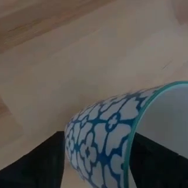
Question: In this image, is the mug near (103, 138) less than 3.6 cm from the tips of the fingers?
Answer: Yes

